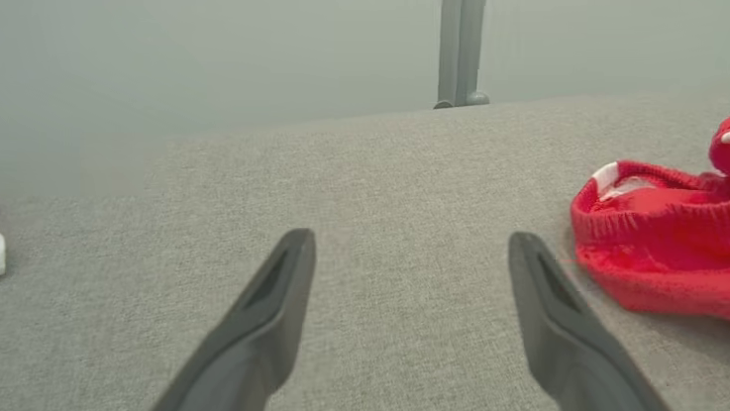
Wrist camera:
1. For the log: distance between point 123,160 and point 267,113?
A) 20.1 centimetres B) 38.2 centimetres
B) 38.2 centimetres
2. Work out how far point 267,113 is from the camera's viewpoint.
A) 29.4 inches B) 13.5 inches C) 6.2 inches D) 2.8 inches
A) 29.4 inches
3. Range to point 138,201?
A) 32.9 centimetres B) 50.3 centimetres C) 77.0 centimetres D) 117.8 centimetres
A) 32.9 centimetres
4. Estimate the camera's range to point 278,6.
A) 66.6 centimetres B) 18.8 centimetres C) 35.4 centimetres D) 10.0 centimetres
A) 66.6 centimetres
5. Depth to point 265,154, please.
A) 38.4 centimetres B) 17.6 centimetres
A) 38.4 centimetres
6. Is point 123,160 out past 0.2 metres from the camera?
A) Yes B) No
A) Yes
